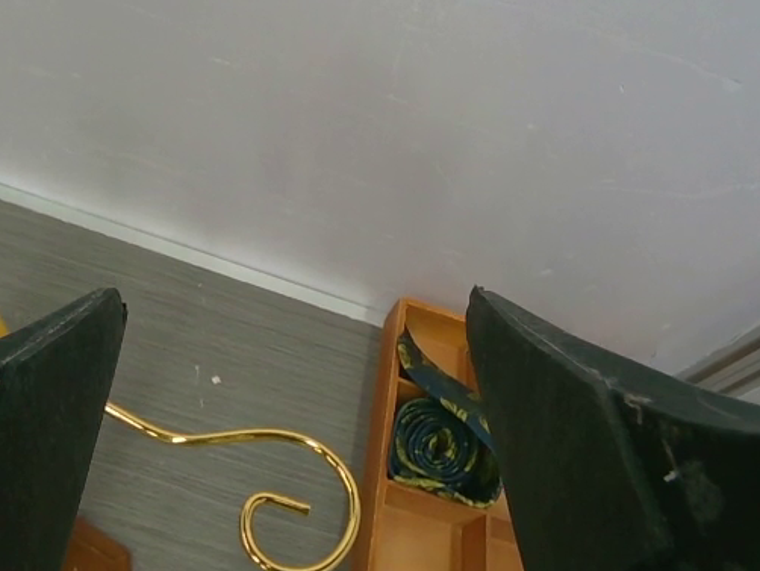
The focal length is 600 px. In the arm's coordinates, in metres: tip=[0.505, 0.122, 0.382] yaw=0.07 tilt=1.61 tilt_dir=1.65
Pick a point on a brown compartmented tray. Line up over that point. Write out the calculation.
Brown compartmented tray: pixel (424, 541)
Where the gripper would land: below the picture
Error right in the picture: about 0.193 m
Error up in the picture: about 0.047 m
Picture right, in the arm's axes = (cos(yaw), sin(yaw)) = (cos(0.07), sin(0.07)) = (0.998, 0.070)
Picture up, in the arm's axes = (-sin(yaw), cos(yaw)) = (-0.070, 0.998)
Move = error right * picture right + error up * picture up = 0.193 * (0.998, 0.070) + 0.047 * (-0.070, 0.998) = (0.189, 0.060) m
New position = tip + move = (0.505, 0.122) + (0.189, 0.060) = (0.694, 0.182) m
Distance to move = sqrt(0.189^2 + 0.060^2) = 0.198 m
Lined up before the move (within 0.02 m)? 0.198 >= 0.02, so no
